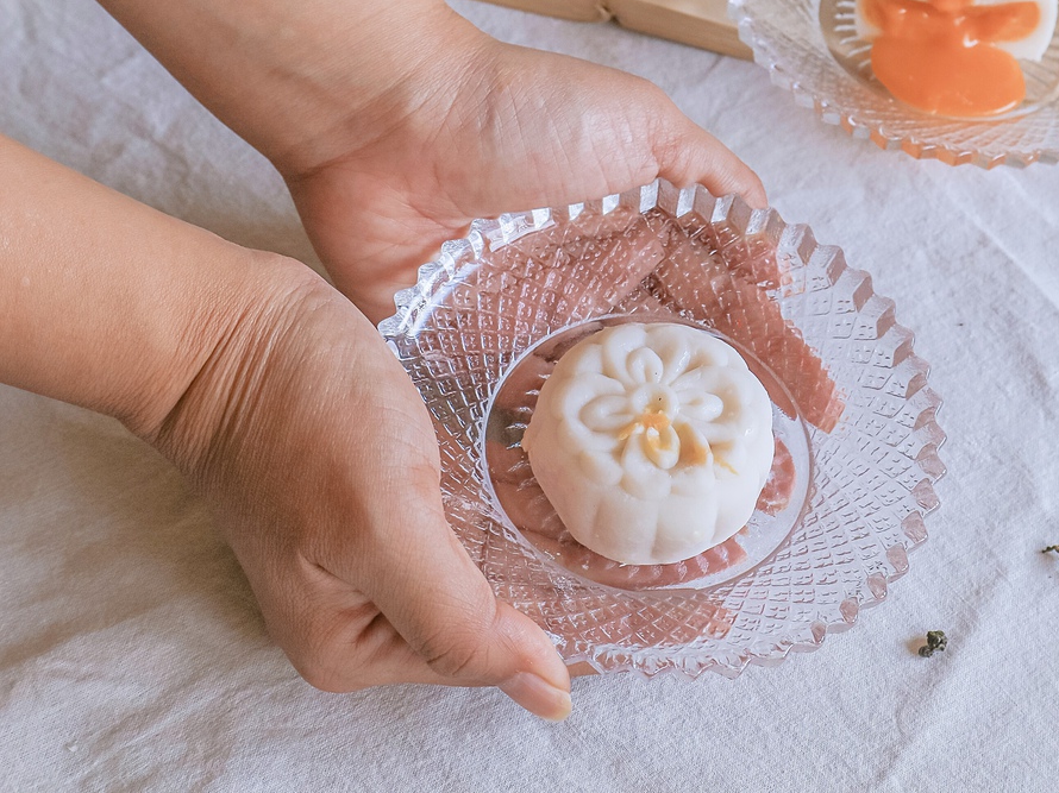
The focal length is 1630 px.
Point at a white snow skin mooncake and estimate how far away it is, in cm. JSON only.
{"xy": [652, 442], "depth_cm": 46.3}
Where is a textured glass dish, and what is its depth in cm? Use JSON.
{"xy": [756, 318], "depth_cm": 50.6}
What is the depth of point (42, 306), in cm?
42.5
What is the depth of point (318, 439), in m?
0.43
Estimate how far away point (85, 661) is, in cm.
47.0
